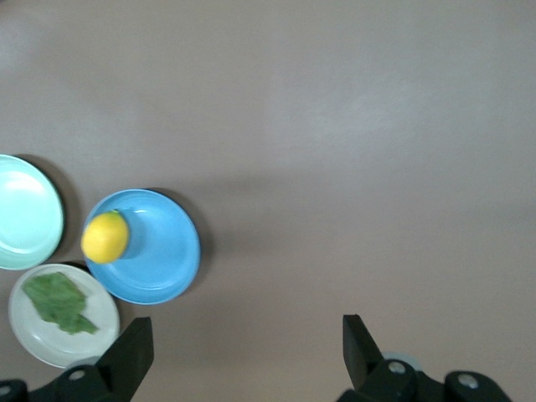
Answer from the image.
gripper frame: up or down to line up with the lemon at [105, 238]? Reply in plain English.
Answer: It's down in the gripper's frame.
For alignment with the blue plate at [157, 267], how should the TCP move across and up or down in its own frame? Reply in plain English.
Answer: Move 178 mm left and 96 mm down.
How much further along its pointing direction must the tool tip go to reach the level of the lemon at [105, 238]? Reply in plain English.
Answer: 333 mm more.
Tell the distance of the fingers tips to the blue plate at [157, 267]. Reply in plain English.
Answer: Around 430 mm to the blue plate at [157, 267].
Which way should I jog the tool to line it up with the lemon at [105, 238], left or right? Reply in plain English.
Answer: It's left for the lemon at [105, 238].
